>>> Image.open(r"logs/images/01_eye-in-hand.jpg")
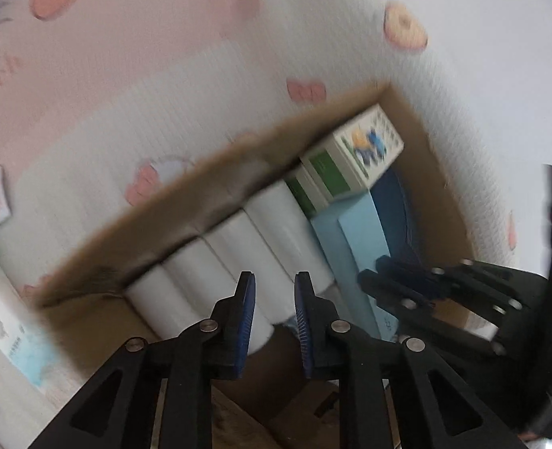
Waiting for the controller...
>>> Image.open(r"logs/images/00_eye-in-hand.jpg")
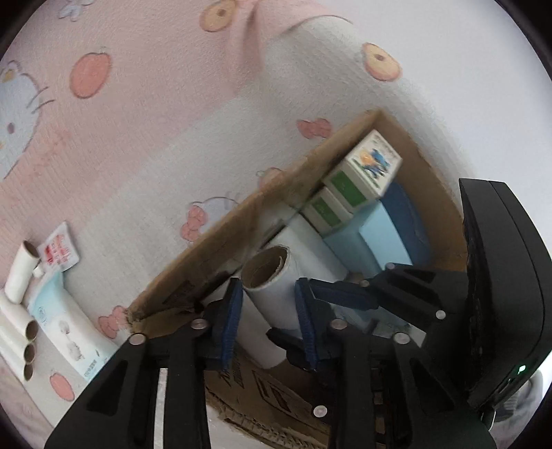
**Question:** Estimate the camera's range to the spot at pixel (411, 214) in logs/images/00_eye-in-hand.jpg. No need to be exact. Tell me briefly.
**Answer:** 232 mm.

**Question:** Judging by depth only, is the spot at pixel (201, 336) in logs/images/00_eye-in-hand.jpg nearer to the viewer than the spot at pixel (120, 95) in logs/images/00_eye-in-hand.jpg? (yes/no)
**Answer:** yes

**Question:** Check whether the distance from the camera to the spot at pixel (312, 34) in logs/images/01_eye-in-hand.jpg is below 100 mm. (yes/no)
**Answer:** no

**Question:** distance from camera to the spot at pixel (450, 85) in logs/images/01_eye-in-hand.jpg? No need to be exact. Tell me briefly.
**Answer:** About 180 mm from the camera.

